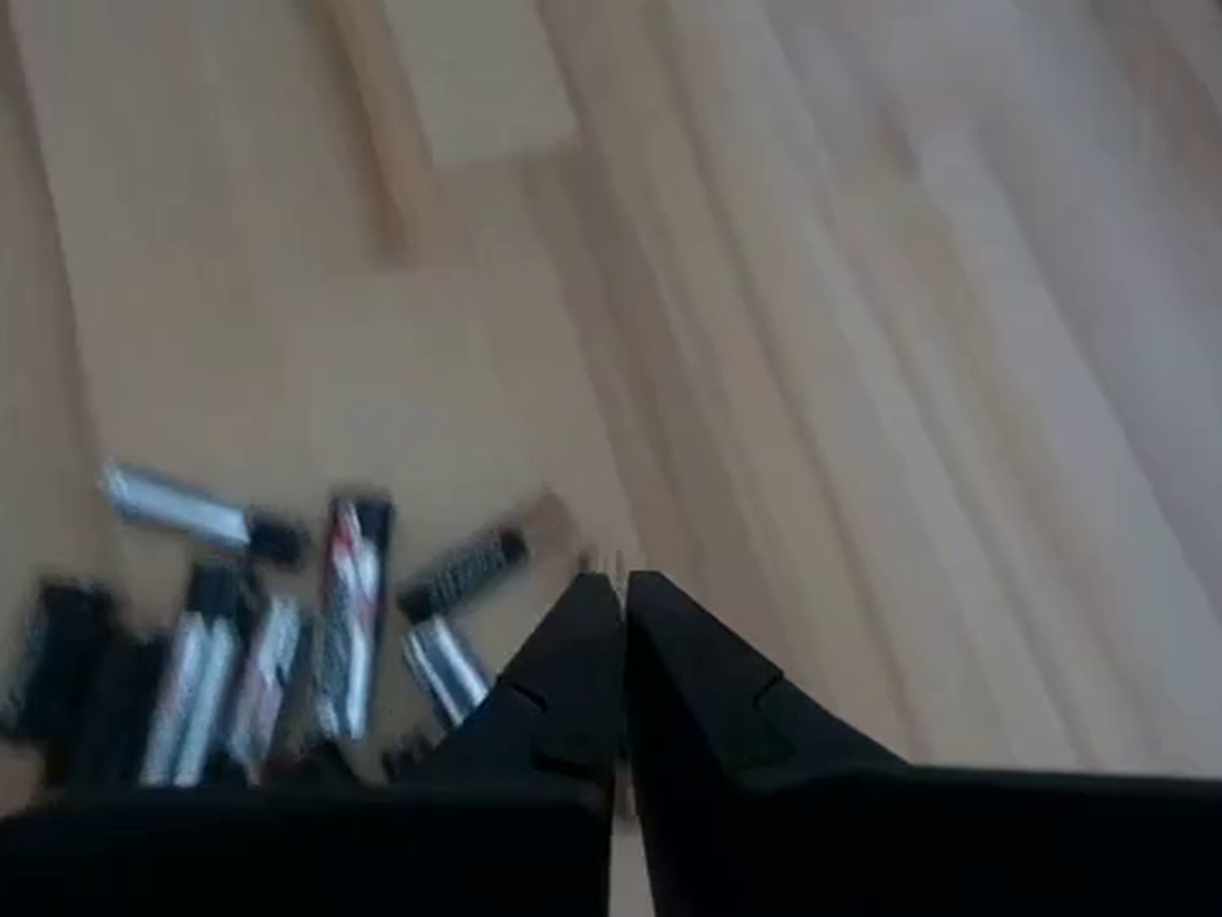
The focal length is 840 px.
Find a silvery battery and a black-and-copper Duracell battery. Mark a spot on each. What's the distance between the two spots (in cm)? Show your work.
Silvery battery: pixel (444, 663), depth ~ 17.2 cm
Black-and-copper Duracell battery: pixel (357, 510), depth ~ 17.8 cm
Gap across the image ~ 3.7 cm
Depth gap = 17.8 - 17.2 = 0.6 cm
Straight-line distance = sqrt(gap across the image**2 + depth gap**2) = sqrt(3.7**2 + 0.6**2) = 3.7 cm
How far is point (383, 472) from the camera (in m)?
0.192
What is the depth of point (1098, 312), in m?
0.235
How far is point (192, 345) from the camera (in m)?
0.193
